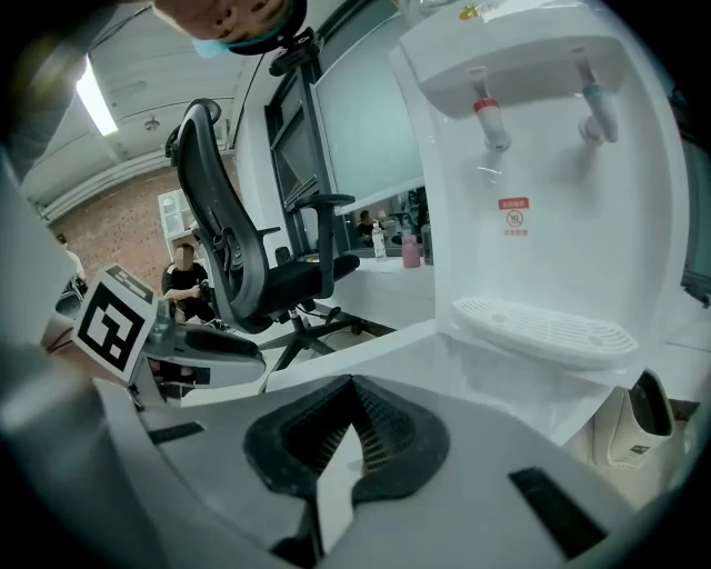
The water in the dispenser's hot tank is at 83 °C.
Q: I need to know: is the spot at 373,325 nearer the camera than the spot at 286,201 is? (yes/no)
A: Yes
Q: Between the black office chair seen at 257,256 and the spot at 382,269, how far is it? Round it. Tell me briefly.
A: About 52 centimetres apart.
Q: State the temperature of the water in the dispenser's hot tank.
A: The water in the dispenser's hot tank is at 83 °C.
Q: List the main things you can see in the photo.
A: There is a white water dispenser, a black office chair, a window with a blind, some bottles on a ledge, a black and white marker, a brick wall and people.
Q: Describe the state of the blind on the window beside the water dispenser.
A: mostly pulled down
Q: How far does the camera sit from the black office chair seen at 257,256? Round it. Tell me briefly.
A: 41 centimetres from the camera.
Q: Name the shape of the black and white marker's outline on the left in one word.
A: Square
